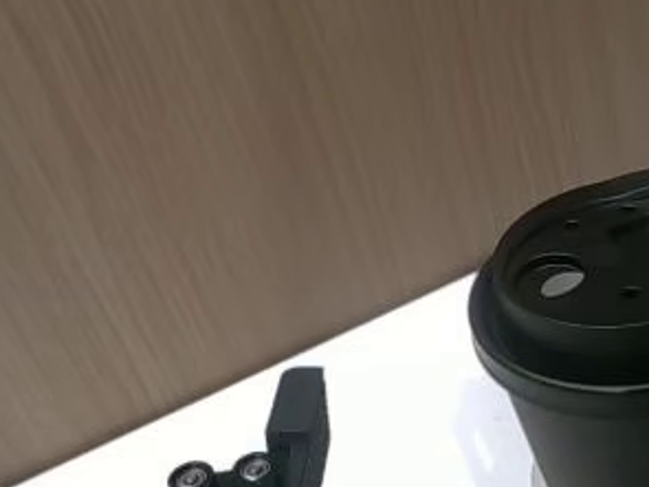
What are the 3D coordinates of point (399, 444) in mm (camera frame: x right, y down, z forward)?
(30, 79, 345)

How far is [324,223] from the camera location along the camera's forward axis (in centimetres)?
39.4

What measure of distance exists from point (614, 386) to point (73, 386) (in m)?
0.26

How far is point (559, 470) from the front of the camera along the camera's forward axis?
23.2 centimetres

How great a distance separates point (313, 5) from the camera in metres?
0.35

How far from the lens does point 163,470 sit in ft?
1.25

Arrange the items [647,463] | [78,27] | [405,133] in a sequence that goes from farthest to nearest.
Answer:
[405,133] → [78,27] → [647,463]

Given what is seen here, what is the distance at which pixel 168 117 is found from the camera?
13.91 inches

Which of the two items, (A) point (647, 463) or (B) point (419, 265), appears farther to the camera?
(B) point (419, 265)

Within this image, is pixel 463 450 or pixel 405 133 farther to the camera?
pixel 405 133

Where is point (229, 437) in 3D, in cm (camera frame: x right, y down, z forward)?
(-3.9, 8.3, 38.5)

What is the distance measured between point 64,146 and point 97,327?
0.08m

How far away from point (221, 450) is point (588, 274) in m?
0.21

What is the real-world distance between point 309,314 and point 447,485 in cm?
12.1

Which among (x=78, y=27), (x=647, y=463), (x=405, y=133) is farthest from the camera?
(x=405, y=133)

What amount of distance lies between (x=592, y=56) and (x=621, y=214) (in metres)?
0.19

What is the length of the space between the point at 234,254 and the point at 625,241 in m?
0.20

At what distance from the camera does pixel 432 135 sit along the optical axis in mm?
391

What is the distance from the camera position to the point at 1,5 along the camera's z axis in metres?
0.32

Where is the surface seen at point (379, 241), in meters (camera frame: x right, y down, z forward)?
(0.026, -0.001, 0.407)

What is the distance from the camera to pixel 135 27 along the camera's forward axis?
13.19 inches

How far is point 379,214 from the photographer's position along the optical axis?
40.1cm

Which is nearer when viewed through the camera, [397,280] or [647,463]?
[647,463]
